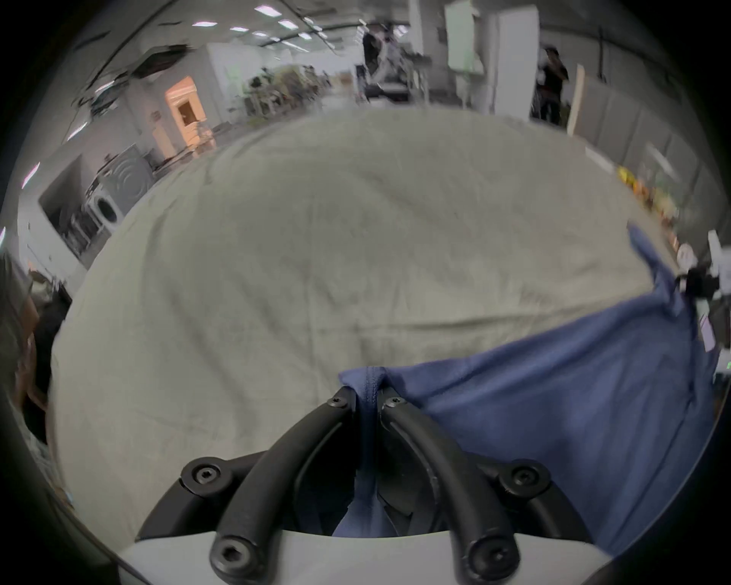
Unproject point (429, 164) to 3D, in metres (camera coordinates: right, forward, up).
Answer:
(0.083, 0.244, 0.168)

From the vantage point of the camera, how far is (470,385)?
0.104 m

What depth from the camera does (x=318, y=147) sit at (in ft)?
0.995

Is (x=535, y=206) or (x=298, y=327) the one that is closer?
(x=298, y=327)

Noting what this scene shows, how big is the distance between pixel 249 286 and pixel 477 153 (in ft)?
1.210

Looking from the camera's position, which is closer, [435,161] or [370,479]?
[370,479]

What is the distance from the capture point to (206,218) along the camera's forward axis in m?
0.223

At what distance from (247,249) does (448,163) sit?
26.9 centimetres

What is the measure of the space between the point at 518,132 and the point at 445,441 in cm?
73.4

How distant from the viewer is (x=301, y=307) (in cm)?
14.2

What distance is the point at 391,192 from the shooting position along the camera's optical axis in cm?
20.8

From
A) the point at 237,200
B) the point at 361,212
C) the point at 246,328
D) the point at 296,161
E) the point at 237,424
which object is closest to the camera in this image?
the point at 237,424

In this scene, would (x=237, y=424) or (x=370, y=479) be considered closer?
(x=370, y=479)

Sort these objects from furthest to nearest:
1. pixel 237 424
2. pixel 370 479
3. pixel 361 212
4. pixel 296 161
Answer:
1. pixel 296 161
2. pixel 361 212
3. pixel 237 424
4. pixel 370 479

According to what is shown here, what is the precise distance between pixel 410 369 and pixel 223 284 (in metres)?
0.160

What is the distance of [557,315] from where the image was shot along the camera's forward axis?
12.3 centimetres

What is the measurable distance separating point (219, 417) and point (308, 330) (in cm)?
8.6

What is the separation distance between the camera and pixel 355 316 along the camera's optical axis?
0.136 m

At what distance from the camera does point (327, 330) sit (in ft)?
0.435

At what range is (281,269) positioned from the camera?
161 millimetres

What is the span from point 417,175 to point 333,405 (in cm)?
24.7

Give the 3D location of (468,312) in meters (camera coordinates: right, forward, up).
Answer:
(0.067, 0.131, -0.012)

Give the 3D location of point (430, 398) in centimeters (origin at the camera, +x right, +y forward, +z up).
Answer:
(3.4, 10.3, -5.6)
